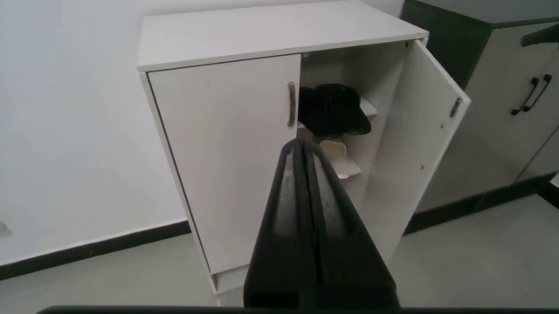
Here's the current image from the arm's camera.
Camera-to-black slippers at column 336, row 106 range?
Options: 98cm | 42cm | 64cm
64cm
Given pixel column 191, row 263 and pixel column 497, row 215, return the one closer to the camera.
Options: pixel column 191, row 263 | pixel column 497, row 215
pixel column 191, row 263
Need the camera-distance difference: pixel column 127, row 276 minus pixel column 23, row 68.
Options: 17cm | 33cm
33cm
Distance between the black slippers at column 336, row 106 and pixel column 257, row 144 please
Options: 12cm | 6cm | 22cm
22cm
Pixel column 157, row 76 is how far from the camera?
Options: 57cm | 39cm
39cm
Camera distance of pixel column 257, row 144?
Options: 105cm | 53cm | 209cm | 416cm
53cm
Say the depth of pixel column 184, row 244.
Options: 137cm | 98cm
98cm
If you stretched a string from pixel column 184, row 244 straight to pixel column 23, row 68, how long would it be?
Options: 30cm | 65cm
65cm
